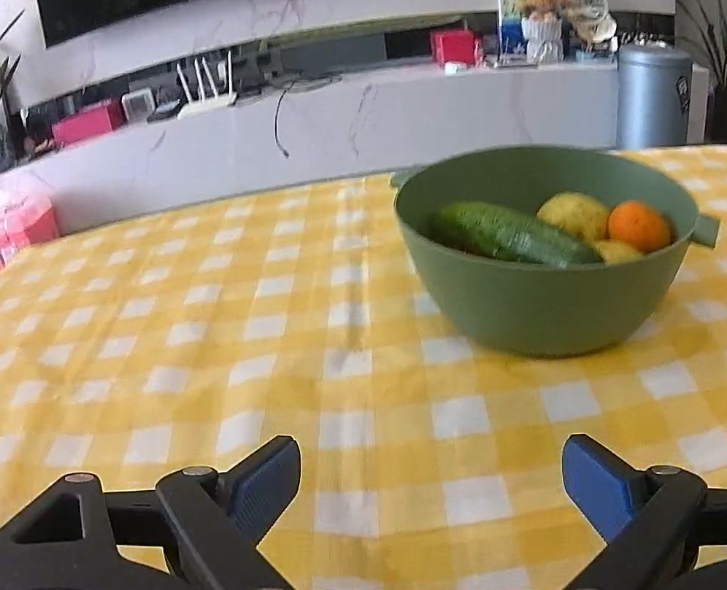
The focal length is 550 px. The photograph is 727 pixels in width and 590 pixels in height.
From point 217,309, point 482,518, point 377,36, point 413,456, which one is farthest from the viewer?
point 377,36

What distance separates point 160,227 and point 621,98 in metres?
1.502

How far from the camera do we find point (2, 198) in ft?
5.554

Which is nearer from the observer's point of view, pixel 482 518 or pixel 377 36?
pixel 482 518

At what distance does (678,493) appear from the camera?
0.081m

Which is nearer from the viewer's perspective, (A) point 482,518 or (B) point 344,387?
(A) point 482,518

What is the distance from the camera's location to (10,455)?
29.8cm

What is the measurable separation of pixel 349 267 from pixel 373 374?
0.434 feet

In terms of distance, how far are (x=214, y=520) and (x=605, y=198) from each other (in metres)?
0.373

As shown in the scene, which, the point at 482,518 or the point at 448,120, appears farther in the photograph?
the point at 448,120

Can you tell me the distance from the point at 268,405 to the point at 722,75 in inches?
84.25

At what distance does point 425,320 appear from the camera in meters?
0.355

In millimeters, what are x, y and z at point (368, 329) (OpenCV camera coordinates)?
(3, 22, 356)

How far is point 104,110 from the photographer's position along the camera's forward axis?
1.717m

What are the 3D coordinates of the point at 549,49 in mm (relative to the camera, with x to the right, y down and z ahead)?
(616, -851, 1654)

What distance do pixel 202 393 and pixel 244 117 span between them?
146.9cm

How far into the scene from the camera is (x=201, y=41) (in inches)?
67.46

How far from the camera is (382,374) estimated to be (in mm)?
317

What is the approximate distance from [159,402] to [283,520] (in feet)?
0.430

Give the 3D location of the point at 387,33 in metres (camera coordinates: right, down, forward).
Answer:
(0.066, -0.936, 1.787)

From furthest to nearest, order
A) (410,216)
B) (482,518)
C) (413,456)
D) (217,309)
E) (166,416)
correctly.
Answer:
1. (217,309)
2. (410,216)
3. (166,416)
4. (413,456)
5. (482,518)

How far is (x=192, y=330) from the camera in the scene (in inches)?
15.27

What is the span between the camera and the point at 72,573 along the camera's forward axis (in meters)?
0.061
